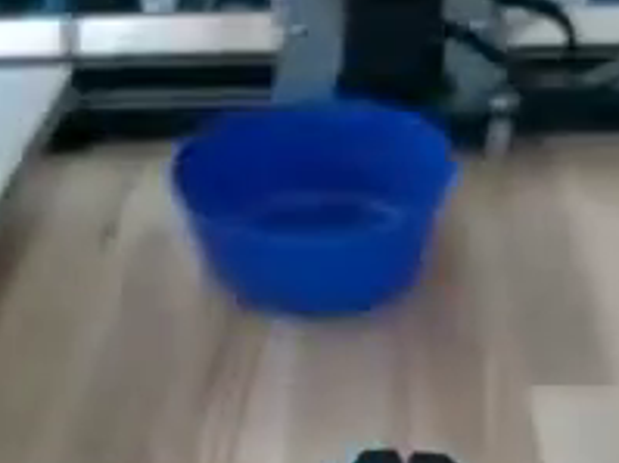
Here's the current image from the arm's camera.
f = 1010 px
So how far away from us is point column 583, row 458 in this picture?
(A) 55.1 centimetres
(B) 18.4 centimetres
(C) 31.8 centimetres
C
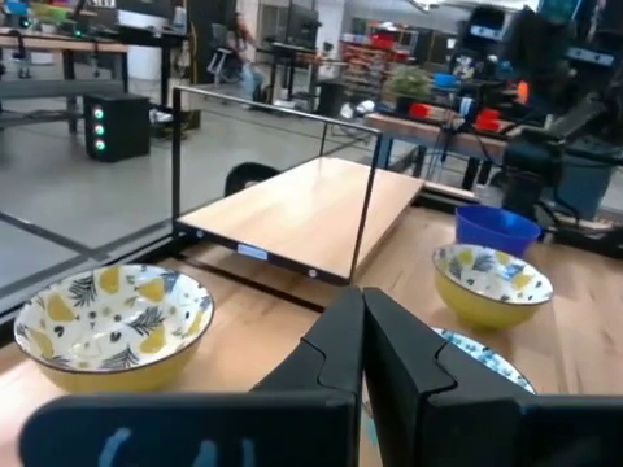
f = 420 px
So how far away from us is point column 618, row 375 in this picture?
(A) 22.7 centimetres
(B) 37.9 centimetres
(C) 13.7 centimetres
B
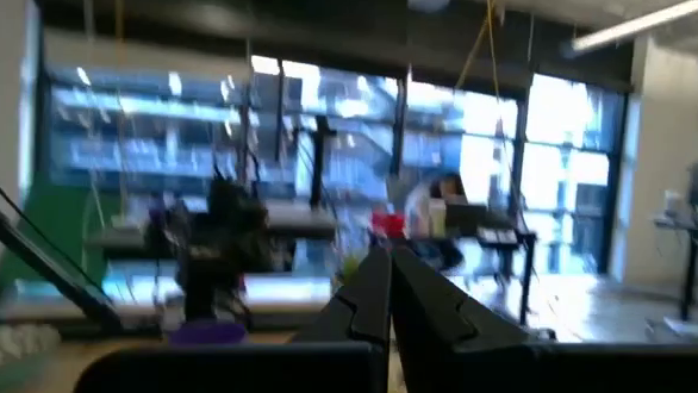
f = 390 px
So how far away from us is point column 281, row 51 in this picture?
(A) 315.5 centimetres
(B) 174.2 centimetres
A
